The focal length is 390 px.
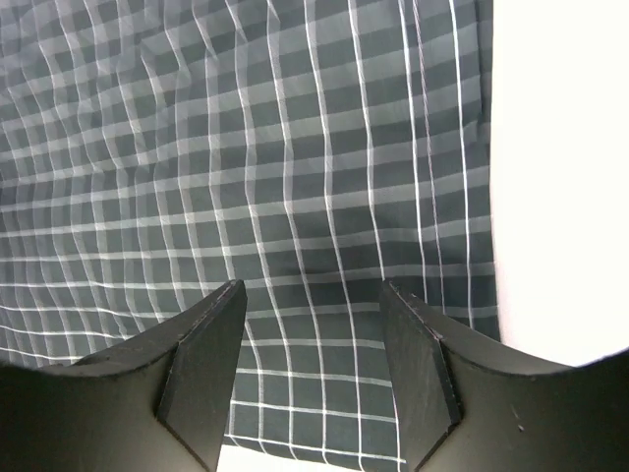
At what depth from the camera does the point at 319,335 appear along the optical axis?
0.182 meters

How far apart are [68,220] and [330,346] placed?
176mm

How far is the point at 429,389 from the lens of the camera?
3.22 inches

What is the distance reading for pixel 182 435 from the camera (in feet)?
0.265

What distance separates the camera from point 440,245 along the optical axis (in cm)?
15.3

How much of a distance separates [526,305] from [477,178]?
5.2 cm

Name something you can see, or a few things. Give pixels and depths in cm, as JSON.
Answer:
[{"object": "cloth", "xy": [246, 147], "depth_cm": 17.6}]

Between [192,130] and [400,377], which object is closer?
[400,377]

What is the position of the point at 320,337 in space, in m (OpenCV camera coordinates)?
(0.005, 0.049, 0.182)

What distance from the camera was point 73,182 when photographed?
223mm

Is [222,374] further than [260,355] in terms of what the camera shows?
No

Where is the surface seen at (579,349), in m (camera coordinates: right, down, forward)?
(0.100, 0.043, 0.142)

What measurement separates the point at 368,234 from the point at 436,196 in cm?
3.2

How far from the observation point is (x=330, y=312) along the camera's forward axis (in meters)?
0.177

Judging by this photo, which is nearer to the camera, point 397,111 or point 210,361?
point 210,361

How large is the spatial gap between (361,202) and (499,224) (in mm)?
54

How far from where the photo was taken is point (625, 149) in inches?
5.01

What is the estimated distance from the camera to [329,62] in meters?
0.157
